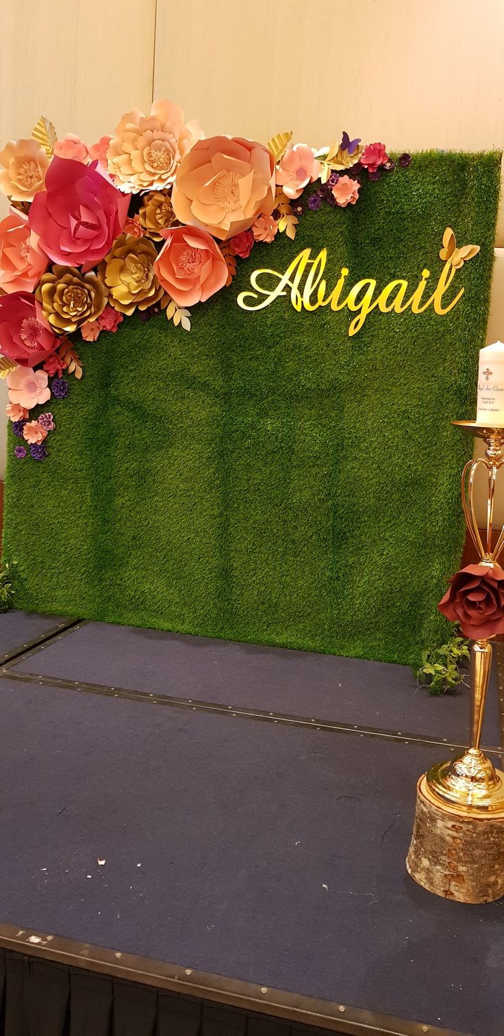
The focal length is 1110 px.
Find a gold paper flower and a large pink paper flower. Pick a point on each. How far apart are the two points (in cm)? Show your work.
Gold paper flower: at (131, 274), depth ≈ 474.8 cm
Large pink paper flower: at (78, 213), depth ≈ 468.3 cm
Gap across the image ≈ 32.1 cm
Depth gap = 474.8 - 468.3 = 6.5 cm
Distance = √(gap across the image² + depth gap²) = √(32.1² + 6.5²) = 32.8 cm
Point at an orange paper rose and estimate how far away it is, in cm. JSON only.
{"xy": [224, 185], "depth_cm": 452.7}
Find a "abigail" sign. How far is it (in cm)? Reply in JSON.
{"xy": [360, 289], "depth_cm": 455.8}
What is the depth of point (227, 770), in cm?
375.7
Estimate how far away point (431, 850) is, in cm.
321.2
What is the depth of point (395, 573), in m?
4.649
